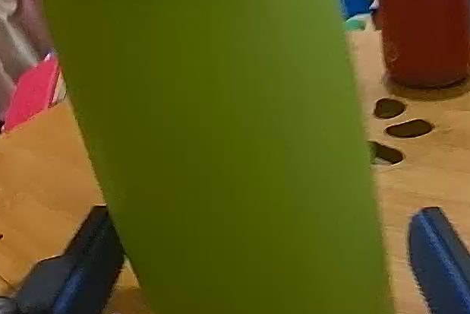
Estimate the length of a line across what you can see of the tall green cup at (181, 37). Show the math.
True size ≈ 5.2 cm
Endpoints: (60, 63), (338, 5)
Size in pixels = √((338 - 60)² + (63 - 5)²) = 284 px
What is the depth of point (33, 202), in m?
0.239
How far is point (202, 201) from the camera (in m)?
0.078
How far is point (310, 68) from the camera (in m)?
0.080
